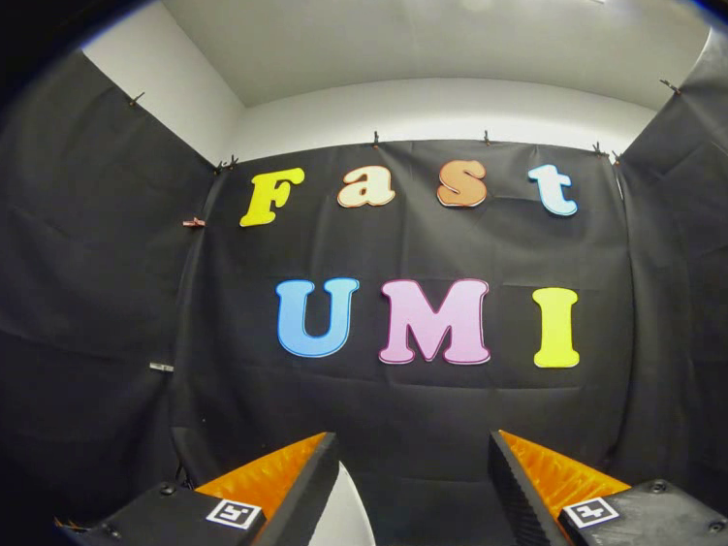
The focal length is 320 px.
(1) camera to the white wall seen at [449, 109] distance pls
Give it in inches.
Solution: 73.3 inches.
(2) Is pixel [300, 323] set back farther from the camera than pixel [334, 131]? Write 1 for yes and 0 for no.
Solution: 0
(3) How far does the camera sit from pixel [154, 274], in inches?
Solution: 41.7 inches.
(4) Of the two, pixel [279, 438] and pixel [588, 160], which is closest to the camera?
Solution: Pixel [279, 438].
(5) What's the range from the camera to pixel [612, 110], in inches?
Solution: 72.3 inches.
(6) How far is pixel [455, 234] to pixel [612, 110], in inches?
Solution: 100.0 inches.
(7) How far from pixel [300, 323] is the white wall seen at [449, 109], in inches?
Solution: 73.2 inches.
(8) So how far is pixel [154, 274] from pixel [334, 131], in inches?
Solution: 57.0 inches.
